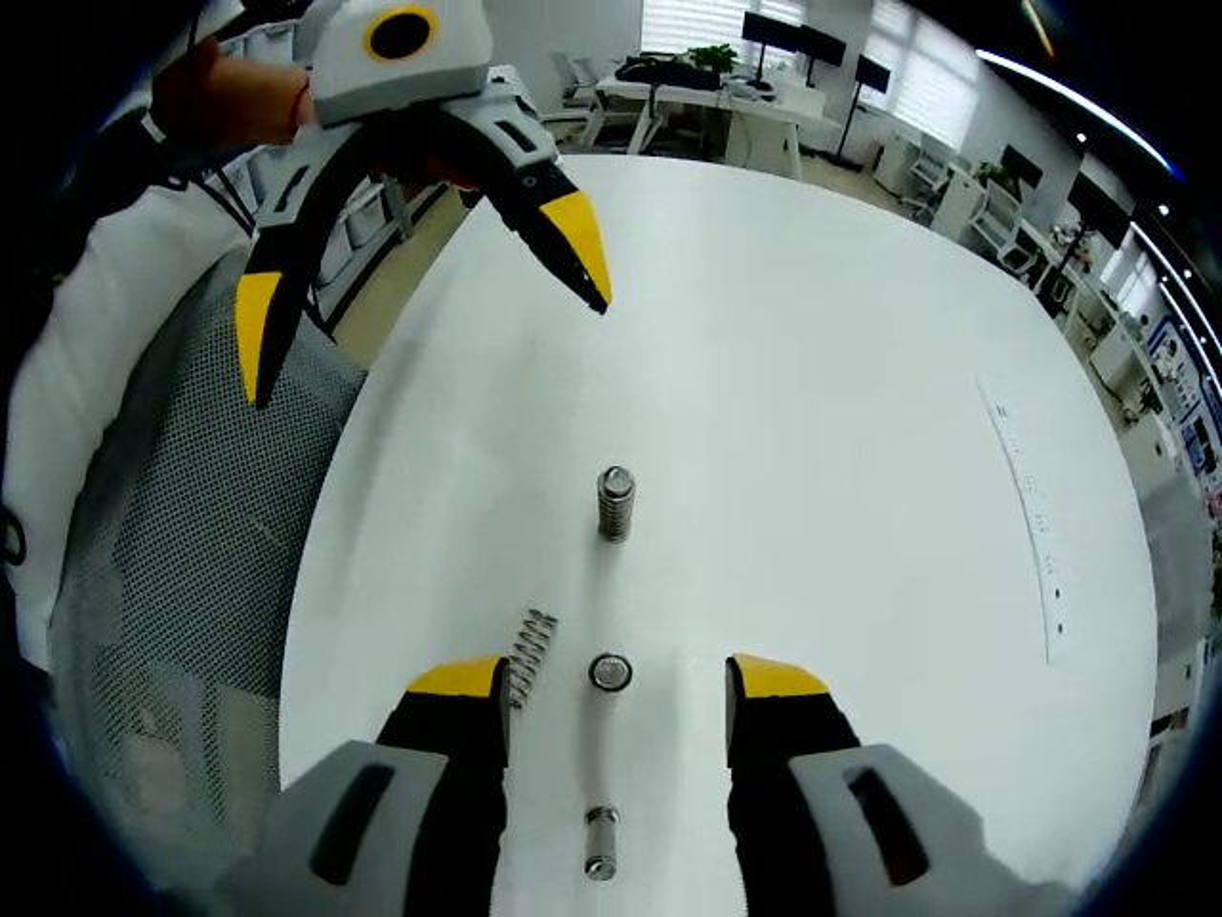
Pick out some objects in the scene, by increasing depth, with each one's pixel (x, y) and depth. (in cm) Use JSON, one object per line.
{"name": "small metal cylinder", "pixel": [615, 486], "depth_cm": 16.2}
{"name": "small metal cylinder", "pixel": [611, 673], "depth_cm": 17.7}
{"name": "metal spring", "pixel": [533, 639], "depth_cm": 18.0}
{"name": "white desk", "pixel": [814, 428], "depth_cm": 25.1}

